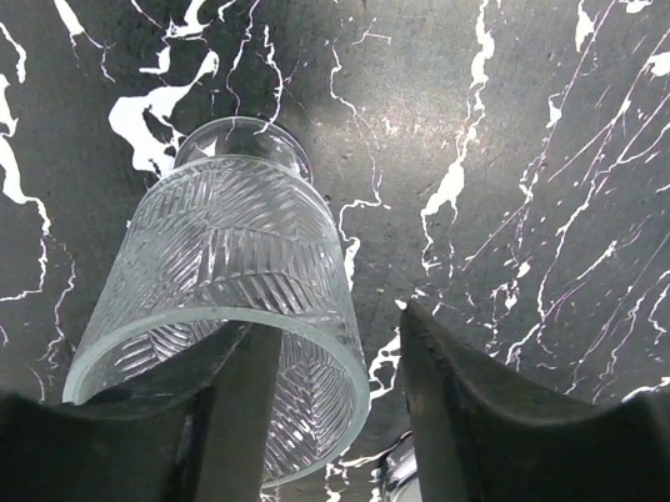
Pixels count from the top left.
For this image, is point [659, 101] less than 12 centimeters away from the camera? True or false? False.
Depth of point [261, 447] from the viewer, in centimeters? Approx. 11.5 centimeters.
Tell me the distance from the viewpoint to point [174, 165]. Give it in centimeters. Approx. 19.4 centimeters.
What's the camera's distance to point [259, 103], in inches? Approx. 7.2 inches.
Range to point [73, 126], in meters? Approx. 0.182 meters.
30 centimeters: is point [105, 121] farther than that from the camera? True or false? False.
